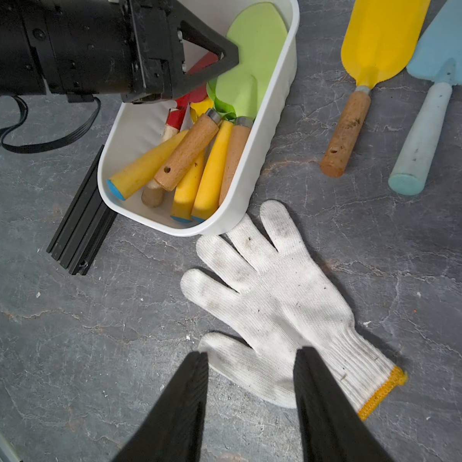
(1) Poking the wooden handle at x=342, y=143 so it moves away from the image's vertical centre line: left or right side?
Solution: left
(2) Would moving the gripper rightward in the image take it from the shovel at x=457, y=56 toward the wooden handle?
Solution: no
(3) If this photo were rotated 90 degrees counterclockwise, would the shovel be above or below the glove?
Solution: above
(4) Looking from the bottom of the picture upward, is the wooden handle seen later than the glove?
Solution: yes
